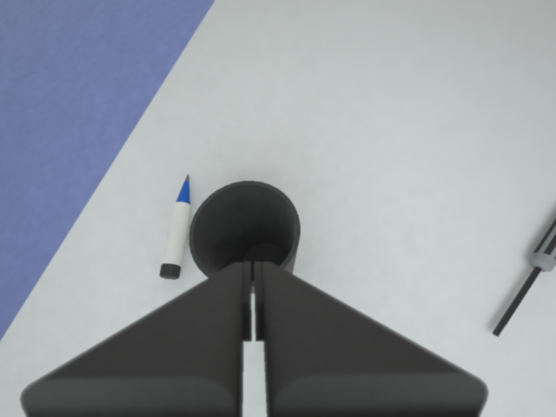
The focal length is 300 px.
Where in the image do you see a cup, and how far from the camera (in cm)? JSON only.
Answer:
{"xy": [245, 228], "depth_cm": 25.1}

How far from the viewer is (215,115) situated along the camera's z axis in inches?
14.31

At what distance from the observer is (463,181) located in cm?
29.1

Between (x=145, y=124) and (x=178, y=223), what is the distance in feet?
0.553

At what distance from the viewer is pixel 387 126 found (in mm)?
327

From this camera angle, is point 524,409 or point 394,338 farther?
point 524,409

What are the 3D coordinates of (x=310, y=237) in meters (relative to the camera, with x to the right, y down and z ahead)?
(0.029, 0.027, 0.283)

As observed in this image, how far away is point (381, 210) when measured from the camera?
28.7cm

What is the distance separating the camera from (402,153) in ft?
1.020

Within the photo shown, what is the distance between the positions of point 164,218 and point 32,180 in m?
1.676

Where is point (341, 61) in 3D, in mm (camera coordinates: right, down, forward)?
(77, -181, 376)

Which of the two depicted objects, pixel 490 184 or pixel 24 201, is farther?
pixel 24 201

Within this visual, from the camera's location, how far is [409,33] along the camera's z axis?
382 millimetres

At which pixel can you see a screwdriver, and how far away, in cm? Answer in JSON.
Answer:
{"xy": [550, 250], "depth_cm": 24.3}

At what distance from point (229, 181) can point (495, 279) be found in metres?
0.249

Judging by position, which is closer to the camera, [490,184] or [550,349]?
[550,349]

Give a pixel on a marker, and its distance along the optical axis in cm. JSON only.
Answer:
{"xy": [176, 234], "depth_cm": 28.0}

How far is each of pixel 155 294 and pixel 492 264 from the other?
11.46 inches

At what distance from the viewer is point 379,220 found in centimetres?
28.3

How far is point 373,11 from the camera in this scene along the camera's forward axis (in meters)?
0.408
